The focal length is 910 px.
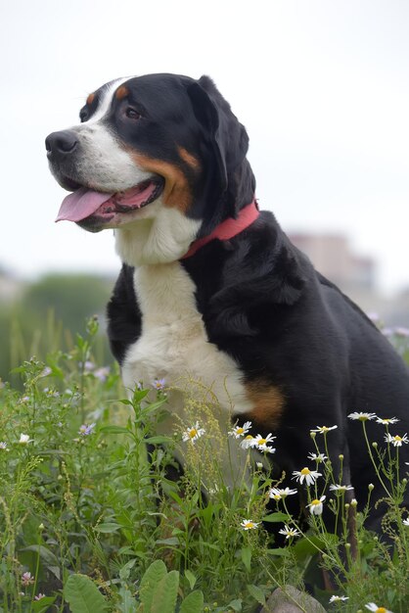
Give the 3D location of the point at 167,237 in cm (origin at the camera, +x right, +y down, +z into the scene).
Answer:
(-14, -26, 338)

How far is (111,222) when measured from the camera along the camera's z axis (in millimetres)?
3307

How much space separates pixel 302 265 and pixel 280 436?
2.15 ft

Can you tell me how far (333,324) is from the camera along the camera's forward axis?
3340 millimetres

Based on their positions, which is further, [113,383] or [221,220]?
[113,383]

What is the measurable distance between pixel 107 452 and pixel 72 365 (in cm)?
170

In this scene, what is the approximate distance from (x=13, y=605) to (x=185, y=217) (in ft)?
4.77

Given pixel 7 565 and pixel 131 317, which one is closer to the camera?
pixel 7 565

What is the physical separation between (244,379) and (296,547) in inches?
24.5

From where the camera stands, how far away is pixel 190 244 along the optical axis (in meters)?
3.38

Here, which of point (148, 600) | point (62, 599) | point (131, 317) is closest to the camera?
point (148, 600)

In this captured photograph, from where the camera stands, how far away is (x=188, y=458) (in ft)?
9.42

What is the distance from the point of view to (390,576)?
2.74m

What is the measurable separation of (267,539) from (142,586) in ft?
1.49

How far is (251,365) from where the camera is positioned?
321cm

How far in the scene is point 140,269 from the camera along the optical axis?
355 cm

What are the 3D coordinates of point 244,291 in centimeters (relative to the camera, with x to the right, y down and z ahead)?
(14, -5, 326)

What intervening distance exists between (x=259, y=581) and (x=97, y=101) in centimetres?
191

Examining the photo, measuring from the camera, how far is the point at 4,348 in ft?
36.2

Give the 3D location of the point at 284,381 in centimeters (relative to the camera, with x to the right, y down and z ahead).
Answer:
(28, 26, 317)

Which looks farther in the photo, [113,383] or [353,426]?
[113,383]

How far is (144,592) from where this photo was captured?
8.16 ft

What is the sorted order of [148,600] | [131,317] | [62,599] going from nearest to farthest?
[148,600]
[62,599]
[131,317]
